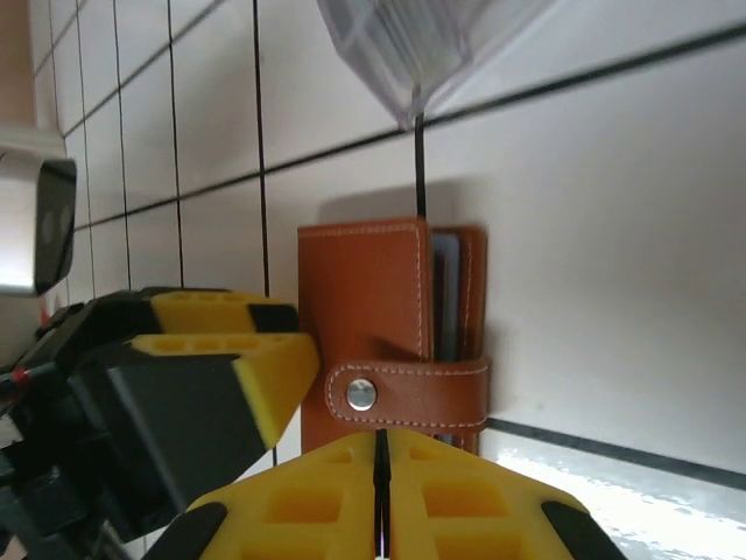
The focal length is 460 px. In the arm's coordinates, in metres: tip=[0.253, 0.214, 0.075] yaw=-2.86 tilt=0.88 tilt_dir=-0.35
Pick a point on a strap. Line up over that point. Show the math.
Strap: at (410, 393)
Spot straight below the gripper: (530, 397)
Offset right in the picture ≈ -0.027 m
Offset up in the picture ≈ 0.001 m
Picture right, in the arm's axes = (cos(yaw), sin(yaw)) = (cos(-2.86), sin(-2.86)) = (-0.961, -0.278)
Picture up, in the arm's axes = (-sin(yaw), cos(yaw)) = (0.278, -0.961)
Move = offset right × picture right + offset up × picture up = -0.027 × (-0.961, -0.278) + 0.001 × (0.278, -0.961) = (0.026, 0.007) m
New position = tip + move = (0.253, 0.214) + (0.026, 0.007) = (0.279, 0.221) m
Distance to move = √(0.026² + 0.007²) = 0.027 m
Already lined up (within 0.02 m)? 0.027 ≥ 0.02, so no
